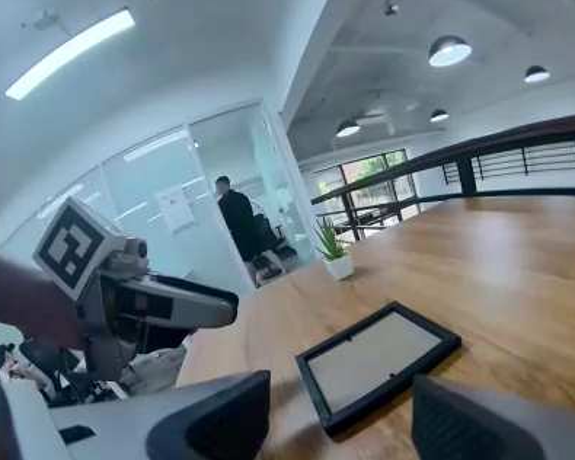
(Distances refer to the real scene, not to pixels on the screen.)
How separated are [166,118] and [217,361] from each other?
2.83m

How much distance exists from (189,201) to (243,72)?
5.381ft

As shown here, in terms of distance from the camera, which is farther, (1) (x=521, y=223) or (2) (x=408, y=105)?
(2) (x=408, y=105)

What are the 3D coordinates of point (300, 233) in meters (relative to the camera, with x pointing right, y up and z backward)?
(0.178, -0.047, -3.057)

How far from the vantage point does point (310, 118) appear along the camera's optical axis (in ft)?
14.96

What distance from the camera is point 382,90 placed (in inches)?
169.39

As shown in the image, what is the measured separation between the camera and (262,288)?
60.1 centimetres

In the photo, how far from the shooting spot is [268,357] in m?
0.28

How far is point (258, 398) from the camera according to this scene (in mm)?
74

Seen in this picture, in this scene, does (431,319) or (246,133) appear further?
(246,133)

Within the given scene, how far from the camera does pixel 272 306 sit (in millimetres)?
452

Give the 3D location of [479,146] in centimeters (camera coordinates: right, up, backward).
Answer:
(70.5, 35.9, -63.4)

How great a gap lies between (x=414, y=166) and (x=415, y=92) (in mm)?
4967

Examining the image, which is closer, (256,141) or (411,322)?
(411,322)

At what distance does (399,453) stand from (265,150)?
124.47 inches

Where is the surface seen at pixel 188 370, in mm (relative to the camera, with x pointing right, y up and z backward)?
(-182, -231, -327)

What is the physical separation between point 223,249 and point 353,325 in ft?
8.20

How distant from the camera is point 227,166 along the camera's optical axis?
346.4 cm

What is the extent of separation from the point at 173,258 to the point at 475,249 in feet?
9.04

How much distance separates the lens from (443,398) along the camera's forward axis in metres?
0.04

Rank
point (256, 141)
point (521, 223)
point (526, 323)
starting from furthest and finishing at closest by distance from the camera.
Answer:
point (256, 141) → point (521, 223) → point (526, 323)

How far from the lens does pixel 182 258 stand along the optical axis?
8.228 feet

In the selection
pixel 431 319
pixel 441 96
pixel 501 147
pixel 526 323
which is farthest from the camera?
pixel 441 96
